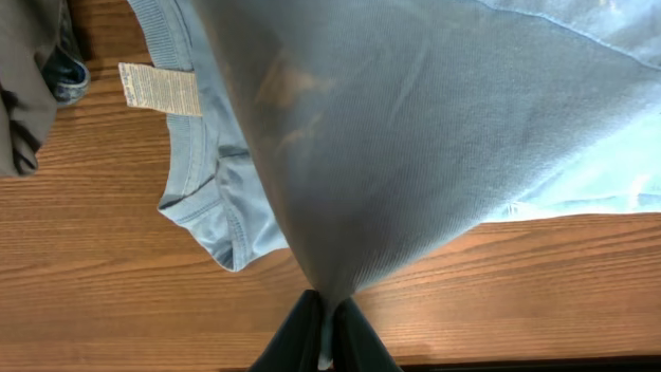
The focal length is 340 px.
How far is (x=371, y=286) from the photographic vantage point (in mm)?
311

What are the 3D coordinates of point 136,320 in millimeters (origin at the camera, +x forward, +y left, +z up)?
(351, 199, -139)

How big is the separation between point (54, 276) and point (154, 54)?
24.9cm

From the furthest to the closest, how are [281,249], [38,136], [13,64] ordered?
[281,249] → [38,136] → [13,64]

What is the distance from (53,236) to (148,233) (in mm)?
81

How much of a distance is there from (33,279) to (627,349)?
603 millimetres

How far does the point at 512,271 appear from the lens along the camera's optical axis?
0.30 m

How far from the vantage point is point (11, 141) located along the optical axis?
16.1cm

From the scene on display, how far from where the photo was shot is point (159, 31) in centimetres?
18.1

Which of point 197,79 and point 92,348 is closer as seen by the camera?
point 197,79

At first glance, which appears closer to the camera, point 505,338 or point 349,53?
point 349,53

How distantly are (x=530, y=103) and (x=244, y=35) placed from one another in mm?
167

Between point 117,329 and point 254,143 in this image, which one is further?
point 117,329

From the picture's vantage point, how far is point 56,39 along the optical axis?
153 mm

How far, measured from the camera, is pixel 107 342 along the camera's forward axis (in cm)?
37.8

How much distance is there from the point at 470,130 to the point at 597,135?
0.08 metres

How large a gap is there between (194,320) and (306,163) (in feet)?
0.77

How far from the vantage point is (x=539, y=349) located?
371 millimetres

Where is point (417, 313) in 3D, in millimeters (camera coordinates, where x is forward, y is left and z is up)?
(335, -85, -124)

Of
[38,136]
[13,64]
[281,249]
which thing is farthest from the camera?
[281,249]

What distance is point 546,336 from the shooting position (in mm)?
357

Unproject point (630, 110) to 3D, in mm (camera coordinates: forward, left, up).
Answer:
(203, -178, 45)

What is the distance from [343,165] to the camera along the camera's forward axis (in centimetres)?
21.7
